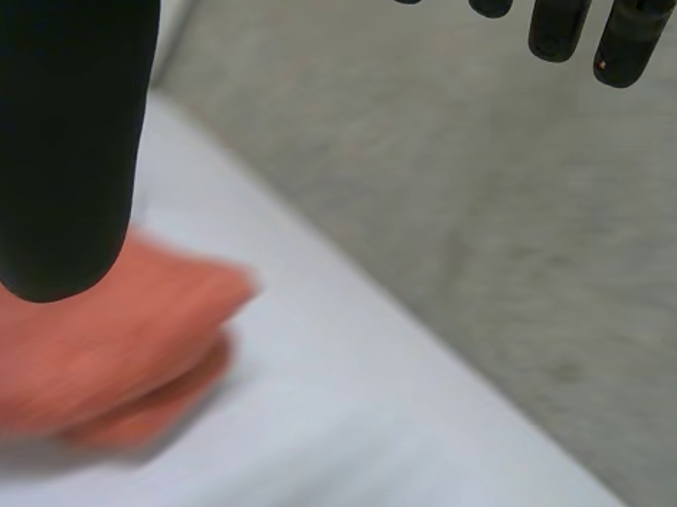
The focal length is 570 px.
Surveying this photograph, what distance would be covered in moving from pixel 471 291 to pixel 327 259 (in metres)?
0.18

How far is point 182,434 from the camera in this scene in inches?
14.62

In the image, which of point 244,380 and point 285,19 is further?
point 285,19

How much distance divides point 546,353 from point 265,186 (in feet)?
1.47

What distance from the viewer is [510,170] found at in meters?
0.64

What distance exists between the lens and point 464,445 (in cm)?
52.3

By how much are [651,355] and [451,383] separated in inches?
8.22

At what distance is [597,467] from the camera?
0.61 metres

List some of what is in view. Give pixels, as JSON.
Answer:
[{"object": "towel", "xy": [69, 355]}]

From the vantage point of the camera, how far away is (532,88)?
61.7cm

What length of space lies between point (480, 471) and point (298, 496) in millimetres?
198

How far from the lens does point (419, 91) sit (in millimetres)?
696

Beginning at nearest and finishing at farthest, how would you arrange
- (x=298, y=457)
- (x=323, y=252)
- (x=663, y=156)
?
1. (x=298, y=457)
2. (x=663, y=156)
3. (x=323, y=252)

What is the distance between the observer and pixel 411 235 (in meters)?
0.71

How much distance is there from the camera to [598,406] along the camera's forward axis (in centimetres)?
60.2

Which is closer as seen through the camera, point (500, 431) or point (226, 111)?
point (500, 431)

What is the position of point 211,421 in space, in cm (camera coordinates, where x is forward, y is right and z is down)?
(39.2, -8.4, 11.1)

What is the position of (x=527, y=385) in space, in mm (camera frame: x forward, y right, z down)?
(644, 216, 150)
